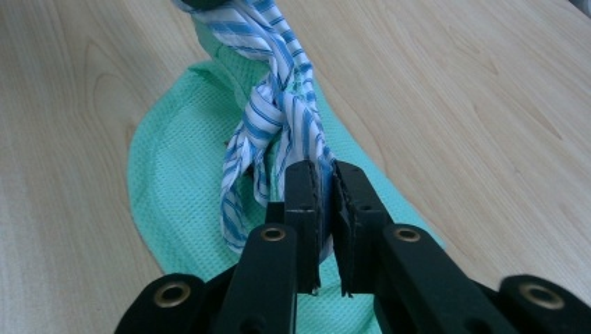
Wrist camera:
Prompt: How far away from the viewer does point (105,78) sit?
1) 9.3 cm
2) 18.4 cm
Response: 2)

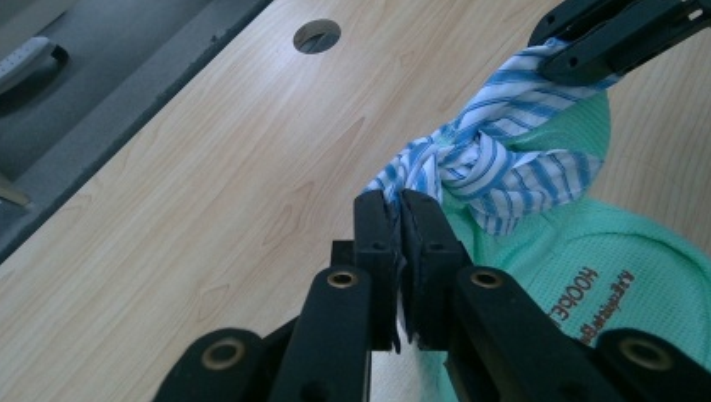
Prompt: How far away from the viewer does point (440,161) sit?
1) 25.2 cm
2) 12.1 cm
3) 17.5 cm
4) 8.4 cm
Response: 2)

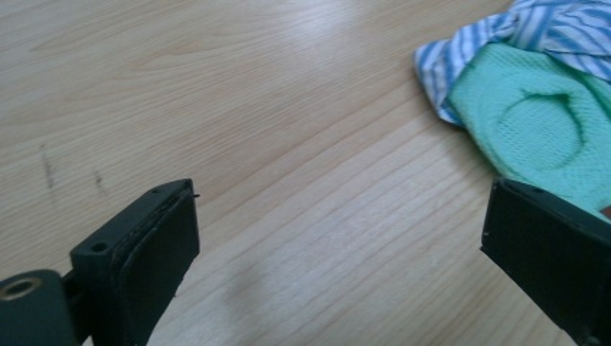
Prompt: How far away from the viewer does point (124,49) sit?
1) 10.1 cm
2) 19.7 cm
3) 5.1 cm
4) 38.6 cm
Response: 2)

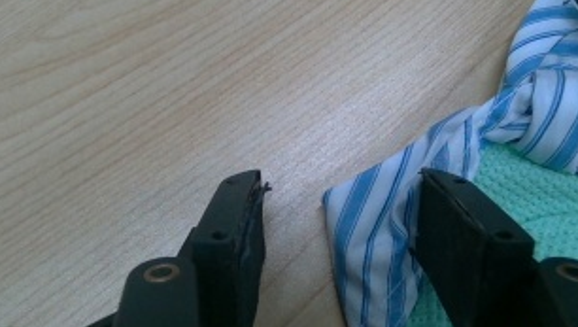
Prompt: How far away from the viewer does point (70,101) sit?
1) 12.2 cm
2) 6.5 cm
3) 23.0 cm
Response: 1)

